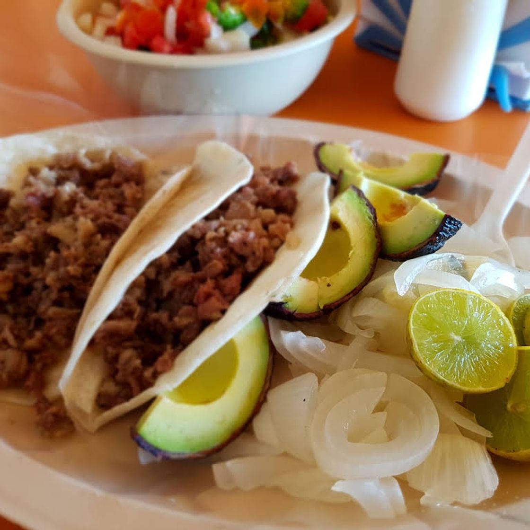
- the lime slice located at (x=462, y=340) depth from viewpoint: 0.278 m.
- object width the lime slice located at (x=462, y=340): 0.042 m.
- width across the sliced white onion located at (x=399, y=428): 0.044 m.
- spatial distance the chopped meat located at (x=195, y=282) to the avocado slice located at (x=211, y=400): 0.051 m.
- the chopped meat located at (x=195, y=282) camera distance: 0.313 m.
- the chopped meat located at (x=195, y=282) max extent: 0.122 m.
